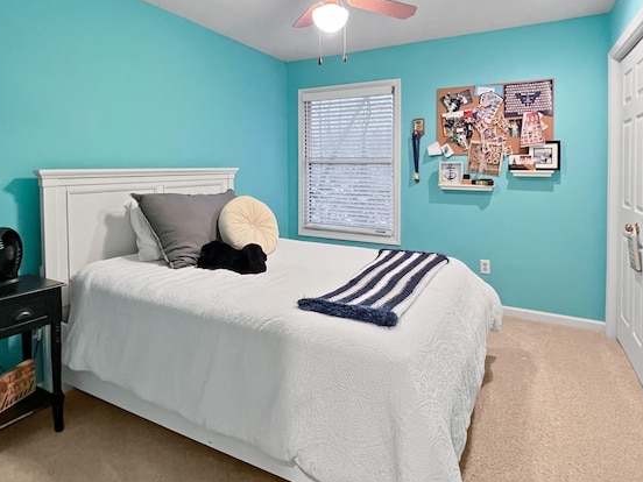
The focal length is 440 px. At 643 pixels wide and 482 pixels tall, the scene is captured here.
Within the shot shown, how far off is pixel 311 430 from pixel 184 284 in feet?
3.12

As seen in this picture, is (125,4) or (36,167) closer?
(36,167)

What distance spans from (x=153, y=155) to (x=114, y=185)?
1.67ft

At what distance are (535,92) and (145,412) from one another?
137 inches

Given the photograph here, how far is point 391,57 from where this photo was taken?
4.05m

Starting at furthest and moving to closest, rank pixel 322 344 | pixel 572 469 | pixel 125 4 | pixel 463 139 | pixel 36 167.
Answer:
pixel 463 139
pixel 125 4
pixel 36 167
pixel 572 469
pixel 322 344

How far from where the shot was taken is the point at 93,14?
8.83 feet

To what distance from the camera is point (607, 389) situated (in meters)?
2.53

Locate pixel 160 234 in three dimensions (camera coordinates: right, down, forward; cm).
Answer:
(-93, -4, 254)

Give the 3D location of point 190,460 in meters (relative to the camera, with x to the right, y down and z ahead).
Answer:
(-0.58, 0.96, 1.94)

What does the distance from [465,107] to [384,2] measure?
63.7 inches

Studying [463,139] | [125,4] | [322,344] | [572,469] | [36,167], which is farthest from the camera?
[463,139]

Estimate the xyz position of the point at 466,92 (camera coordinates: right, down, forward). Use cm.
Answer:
(122, -125, 375)

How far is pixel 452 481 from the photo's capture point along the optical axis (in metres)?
1.31

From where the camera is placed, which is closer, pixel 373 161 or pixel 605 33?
pixel 605 33

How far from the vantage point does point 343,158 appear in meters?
4.45

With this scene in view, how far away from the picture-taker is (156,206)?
8.51 feet

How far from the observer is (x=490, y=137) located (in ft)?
12.0

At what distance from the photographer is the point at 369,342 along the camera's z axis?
58.3 inches

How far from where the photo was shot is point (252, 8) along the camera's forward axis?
3.11m

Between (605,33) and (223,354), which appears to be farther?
(605,33)

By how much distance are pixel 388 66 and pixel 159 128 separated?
2.15 m

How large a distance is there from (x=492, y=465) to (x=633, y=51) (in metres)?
2.58
